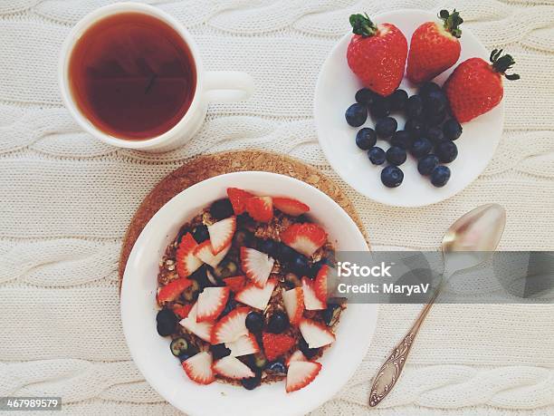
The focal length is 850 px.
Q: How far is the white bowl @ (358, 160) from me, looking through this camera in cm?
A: 63.4 cm.
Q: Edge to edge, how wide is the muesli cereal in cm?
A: 13.9 cm.
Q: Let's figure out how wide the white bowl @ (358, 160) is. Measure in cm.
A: 14.6 cm.
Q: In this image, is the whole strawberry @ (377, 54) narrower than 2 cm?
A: No.
